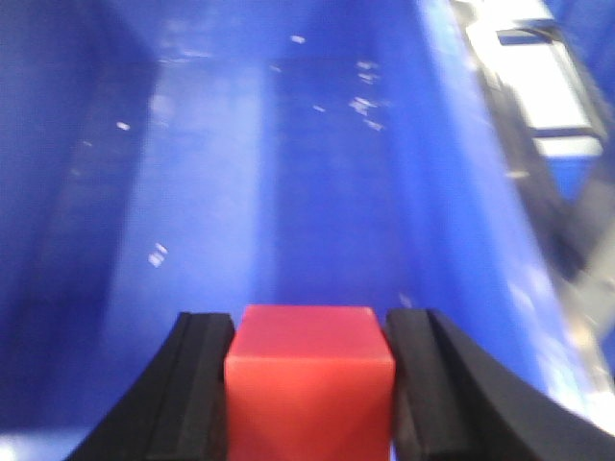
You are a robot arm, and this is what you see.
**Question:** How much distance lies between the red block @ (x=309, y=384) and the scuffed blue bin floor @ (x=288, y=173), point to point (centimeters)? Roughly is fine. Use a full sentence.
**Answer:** The red block @ (x=309, y=384) and the scuffed blue bin floor @ (x=288, y=173) are 36 cm apart.

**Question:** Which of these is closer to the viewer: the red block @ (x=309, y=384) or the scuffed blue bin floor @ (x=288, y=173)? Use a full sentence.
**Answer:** Between the red block @ (x=309, y=384) and the scuffed blue bin floor @ (x=288, y=173), the lens is nearest to the red block.

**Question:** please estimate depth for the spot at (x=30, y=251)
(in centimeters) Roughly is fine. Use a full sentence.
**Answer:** Along the camera's viewing axis, the spot at (x=30, y=251) is 40 cm out.

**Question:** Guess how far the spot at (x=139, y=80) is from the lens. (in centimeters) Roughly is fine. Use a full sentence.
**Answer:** The picture puts the spot at (x=139, y=80) at a depth of 52 cm.

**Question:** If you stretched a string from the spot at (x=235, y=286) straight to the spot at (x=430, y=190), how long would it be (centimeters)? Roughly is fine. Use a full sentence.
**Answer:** distance from the spot at (x=235, y=286) to the spot at (x=430, y=190) is roughly 17 cm

